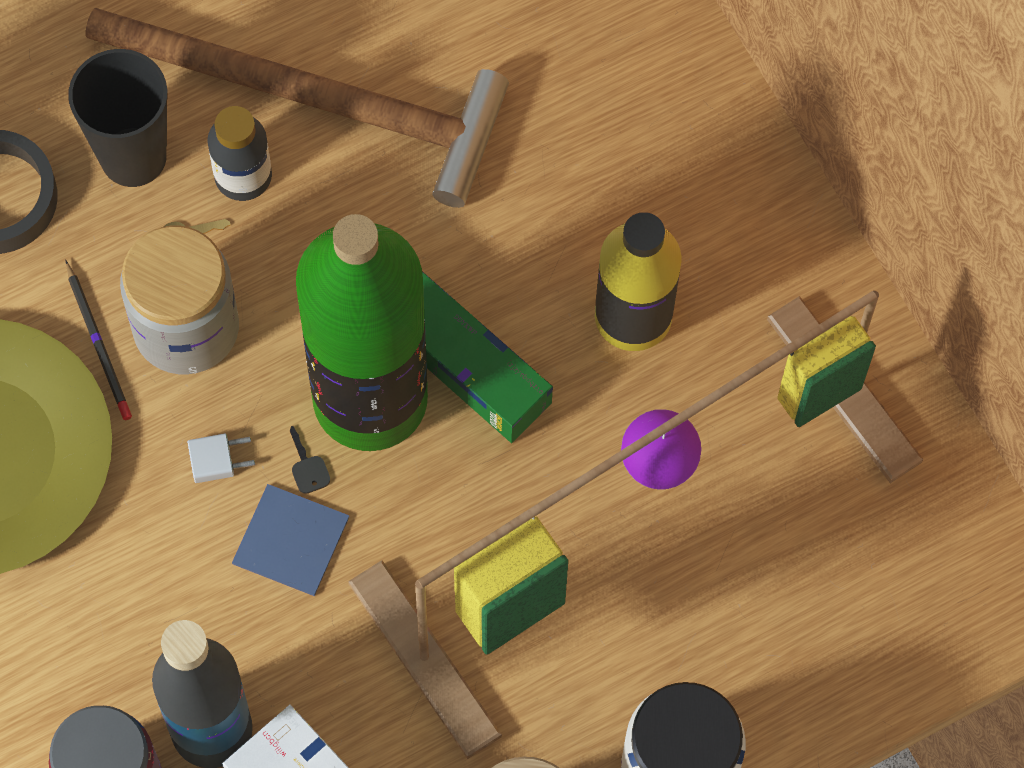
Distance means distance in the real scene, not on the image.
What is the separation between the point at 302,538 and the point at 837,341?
17.02 inches

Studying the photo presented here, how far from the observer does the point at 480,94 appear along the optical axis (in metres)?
2.42

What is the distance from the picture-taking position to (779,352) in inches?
84.97

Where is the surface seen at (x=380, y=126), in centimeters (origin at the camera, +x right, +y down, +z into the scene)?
(-10.3, -20.2, 242.2)

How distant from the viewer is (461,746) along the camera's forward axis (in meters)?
2.25

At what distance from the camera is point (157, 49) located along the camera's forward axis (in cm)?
243.2

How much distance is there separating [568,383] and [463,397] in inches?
3.23

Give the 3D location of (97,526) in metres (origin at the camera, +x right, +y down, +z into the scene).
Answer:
(-0.311, 0.107, 2.315)

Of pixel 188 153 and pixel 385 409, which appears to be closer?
pixel 385 409

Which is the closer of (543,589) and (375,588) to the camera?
(543,589)

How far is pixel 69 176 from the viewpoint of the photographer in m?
2.42

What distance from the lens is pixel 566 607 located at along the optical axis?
2297 mm

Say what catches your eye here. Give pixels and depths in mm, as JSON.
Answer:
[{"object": "tile", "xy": [290, 540], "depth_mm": 2308}, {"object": "pencil", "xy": [98, 344], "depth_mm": 2359}]

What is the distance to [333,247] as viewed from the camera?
81.95 inches

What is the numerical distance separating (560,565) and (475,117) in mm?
445

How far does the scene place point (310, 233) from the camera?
240.1 centimetres

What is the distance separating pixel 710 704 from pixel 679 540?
0.605 ft

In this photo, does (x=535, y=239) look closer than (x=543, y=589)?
No
